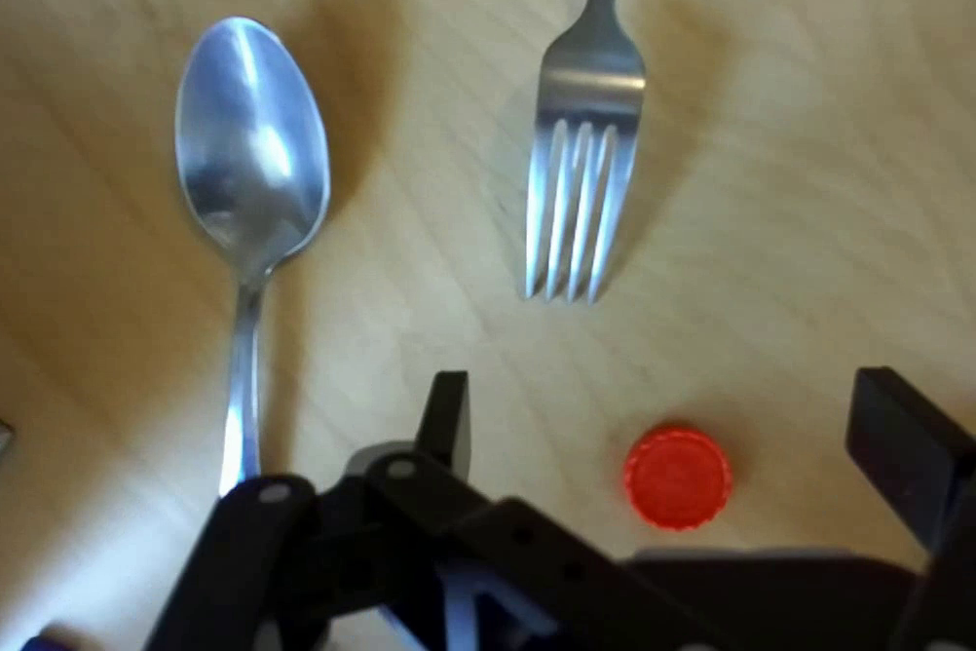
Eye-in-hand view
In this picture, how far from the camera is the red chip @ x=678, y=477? It's roughly 21.6cm from the lens.
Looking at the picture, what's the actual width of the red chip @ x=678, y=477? My estimate is 3.4cm.
